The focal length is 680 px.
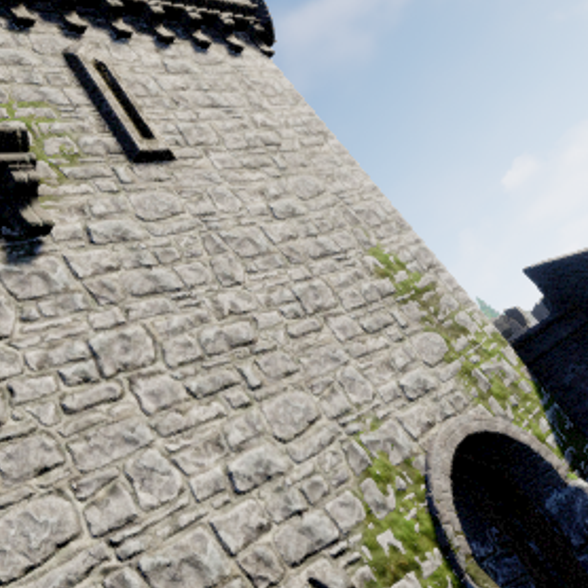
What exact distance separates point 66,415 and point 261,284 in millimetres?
3733

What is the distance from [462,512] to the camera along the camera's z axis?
1193 centimetres

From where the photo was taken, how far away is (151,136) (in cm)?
1037

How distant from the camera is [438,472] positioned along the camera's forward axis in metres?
9.25

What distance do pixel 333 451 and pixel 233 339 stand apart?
1.85m

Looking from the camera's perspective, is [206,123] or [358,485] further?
[206,123]

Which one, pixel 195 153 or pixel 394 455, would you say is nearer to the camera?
pixel 394 455

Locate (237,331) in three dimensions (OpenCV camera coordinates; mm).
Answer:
(-768, 444, 8959)

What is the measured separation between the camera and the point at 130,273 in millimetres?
8497

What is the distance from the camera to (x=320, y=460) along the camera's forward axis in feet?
27.6

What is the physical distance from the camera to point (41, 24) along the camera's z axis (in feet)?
35.6

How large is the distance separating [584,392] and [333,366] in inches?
220

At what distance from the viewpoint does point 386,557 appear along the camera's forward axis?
26.5ft

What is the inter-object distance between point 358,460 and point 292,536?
1.56 meters

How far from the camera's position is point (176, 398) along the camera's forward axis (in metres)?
7.75

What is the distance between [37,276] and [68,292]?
1.34 ft

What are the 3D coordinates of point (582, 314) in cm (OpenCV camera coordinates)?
(527, 29, 1294)

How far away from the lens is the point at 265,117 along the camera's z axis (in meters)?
13.1

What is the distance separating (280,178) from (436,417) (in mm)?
4800

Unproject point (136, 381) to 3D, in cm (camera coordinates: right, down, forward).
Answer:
(-178, 94, 757)

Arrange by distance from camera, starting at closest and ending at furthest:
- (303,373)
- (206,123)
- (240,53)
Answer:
(303,373), (206,123), (240,53)

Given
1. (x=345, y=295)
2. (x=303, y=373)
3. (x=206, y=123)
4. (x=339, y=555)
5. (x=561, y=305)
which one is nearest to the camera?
(x=339, y=555)

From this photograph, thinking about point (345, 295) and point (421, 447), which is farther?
point (345, 295)
